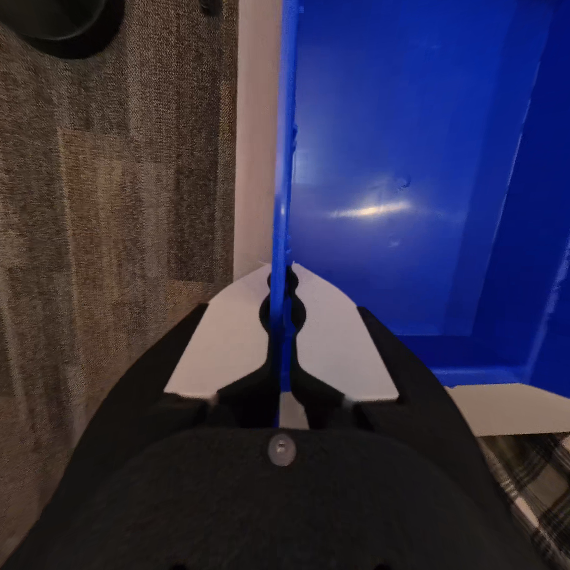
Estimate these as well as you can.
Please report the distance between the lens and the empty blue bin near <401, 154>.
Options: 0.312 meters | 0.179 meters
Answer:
0.179 meters
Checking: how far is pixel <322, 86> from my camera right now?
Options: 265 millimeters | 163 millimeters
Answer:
163 millimeters
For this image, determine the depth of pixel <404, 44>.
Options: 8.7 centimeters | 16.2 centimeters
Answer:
16.2 centimeters
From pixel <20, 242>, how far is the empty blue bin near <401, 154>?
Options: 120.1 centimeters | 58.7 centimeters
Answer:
120.1 centimeters
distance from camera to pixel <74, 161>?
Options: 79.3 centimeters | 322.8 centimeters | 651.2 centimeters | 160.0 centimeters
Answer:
79.3 centimeters
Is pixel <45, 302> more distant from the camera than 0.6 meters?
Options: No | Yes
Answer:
Yes
